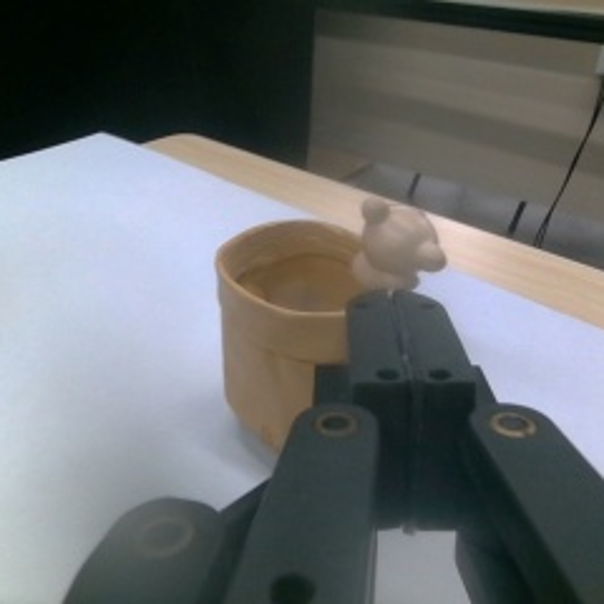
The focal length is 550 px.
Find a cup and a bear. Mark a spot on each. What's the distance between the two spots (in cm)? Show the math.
Cup: at (280, 328), depth ~ 18.4 cm
Bear: at (396, 247), depth ~ 18.6 cm
Offset across the image ~ 4.8 cm
Depth offset = 18.6 - 18.4 = 0.2 cm
Total distance = sqrt(offset across the image**2 + depth offset**2) = sqrt(4.8**2 + 0.2**2) = 4.8 cm
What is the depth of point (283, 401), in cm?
20.1
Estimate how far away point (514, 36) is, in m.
1.269
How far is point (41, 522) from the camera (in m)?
0.201
